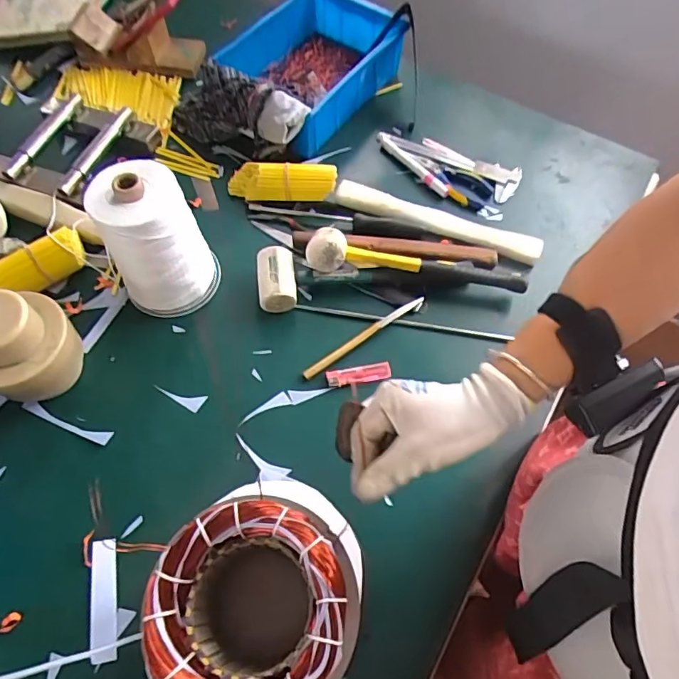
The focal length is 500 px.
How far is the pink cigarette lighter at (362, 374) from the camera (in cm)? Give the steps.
Edges: (325, 380), (391, 370)
Physical size across the view ≈ 8.1 cm
Size in pixels = sqrt((391 - 325)^2 + (380 - 370)^2) = 67 px
Distance from the camera = focal length * physical size / size in pixels = 500 * 8.1 / 67 = 60.4 cm
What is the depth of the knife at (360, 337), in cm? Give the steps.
Edges: (302, 377), (423, 297)
Physical size across the view ≈ 18.3 cm
Size in pixels = sqrt((423 - 302)^2 + (377 - 297)^2) = 145 px
Distance from the camera = focal length * physical size / size in pixels = 500 * 18.3 / 145 = 63.1 cm
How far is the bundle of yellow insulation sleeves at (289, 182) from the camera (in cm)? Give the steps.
Edges: (228, 181), (336, 183)
Physical size across the view ≈ 15.7 cm
Size in pixels = sqrt((336 - 228)^2 + (183 - 181)^2) = 108 px
Distance from the camera = focal length * physical size / size in pixels = 500 * 15.7 / 108 = 72.7 cm
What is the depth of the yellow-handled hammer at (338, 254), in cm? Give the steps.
Edges: (308, 266), (523, 277)
Physical size across the view ≈ 28.2 cm
Size in pixels = sqrt((523 - 308)^2 + (277 - 266)^2) = 215 px
Distance from the camera = focal length * physical size / size in pixels = 500 * 28.2 / 215 = 65.6 cm
